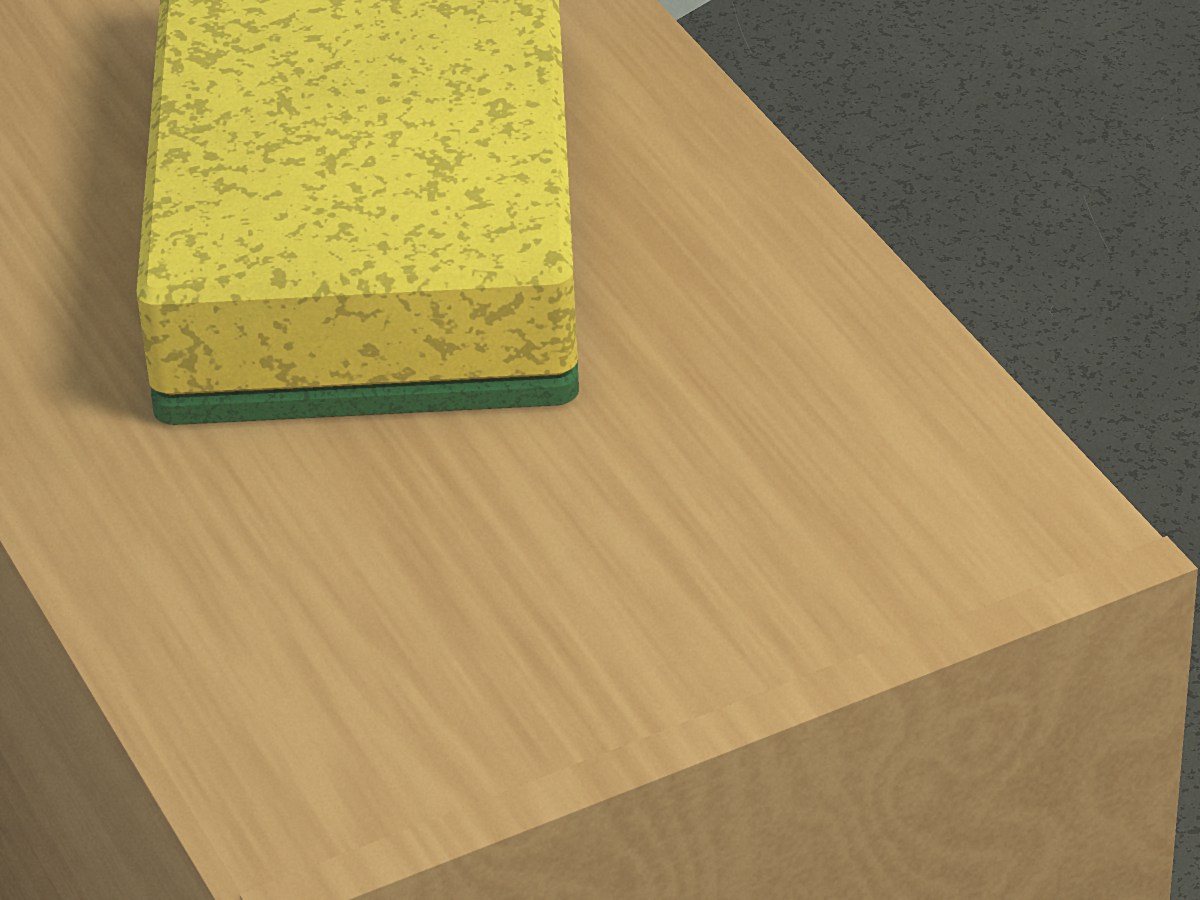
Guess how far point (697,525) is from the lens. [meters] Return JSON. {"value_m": 0.664}
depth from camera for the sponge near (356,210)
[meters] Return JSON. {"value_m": 0.684}
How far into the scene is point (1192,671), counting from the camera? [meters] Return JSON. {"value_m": 1.196}
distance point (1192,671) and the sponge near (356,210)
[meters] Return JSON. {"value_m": 0.567}
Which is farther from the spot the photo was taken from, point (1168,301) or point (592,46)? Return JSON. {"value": "point (1168,301)"}
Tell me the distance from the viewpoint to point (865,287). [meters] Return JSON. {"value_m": 0.710}
